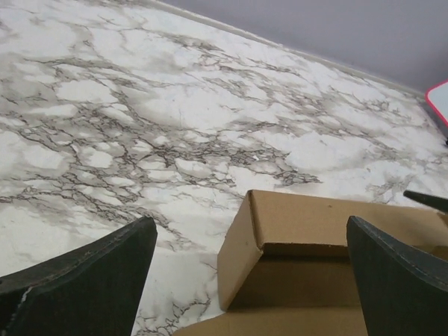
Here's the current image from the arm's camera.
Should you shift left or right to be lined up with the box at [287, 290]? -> right
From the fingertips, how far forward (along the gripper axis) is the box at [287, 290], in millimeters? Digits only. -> 24
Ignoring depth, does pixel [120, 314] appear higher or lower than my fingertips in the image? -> lower
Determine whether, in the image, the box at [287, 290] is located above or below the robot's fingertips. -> below
